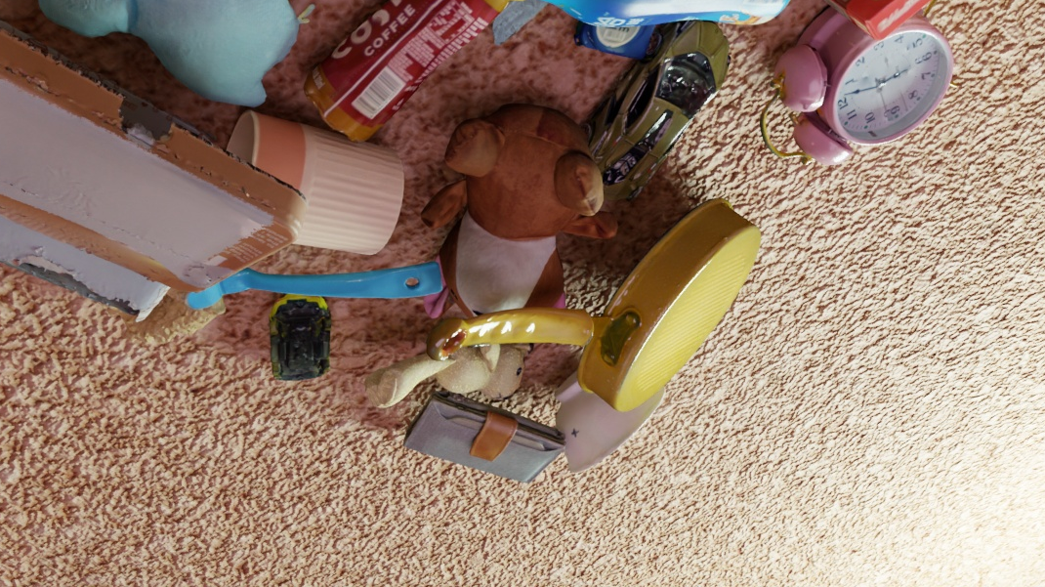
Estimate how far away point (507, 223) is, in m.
0.607
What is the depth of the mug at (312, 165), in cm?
62.7
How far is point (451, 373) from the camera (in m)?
0.723
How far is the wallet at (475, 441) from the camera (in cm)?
81.9
